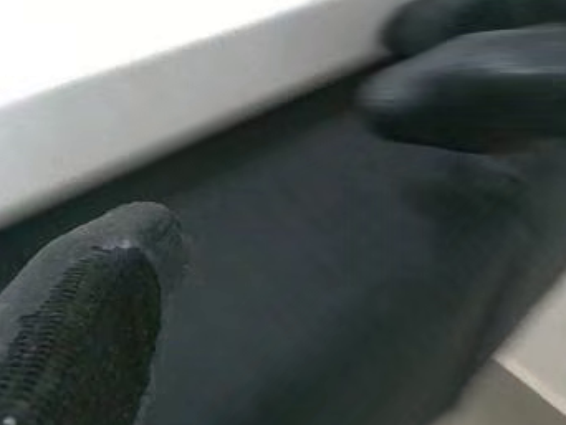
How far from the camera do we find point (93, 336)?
7.3cm

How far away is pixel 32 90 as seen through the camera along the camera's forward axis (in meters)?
0.160

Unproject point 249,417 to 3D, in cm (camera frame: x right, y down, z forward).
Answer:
(-0.7, 4.7, 16.0)

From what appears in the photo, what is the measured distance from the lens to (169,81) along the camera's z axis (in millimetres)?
184

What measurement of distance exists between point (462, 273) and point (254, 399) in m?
0.082

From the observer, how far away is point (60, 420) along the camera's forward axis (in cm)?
6.7

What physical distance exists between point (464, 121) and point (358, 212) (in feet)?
0.194

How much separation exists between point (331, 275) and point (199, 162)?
0.051 metres

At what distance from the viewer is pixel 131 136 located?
0.607 ft

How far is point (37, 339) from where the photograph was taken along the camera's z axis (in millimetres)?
69

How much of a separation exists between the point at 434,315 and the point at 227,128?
0.281 feet

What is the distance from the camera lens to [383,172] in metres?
0.219

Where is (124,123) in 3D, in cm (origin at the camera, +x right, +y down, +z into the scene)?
(-4.1, -2.4, 18.0)

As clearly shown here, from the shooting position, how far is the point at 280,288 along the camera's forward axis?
0.182 metres

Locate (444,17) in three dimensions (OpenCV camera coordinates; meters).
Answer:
(0.055, -0.066, 0.220)

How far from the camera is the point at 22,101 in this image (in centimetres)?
15.2

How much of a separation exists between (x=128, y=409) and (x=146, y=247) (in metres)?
0.019
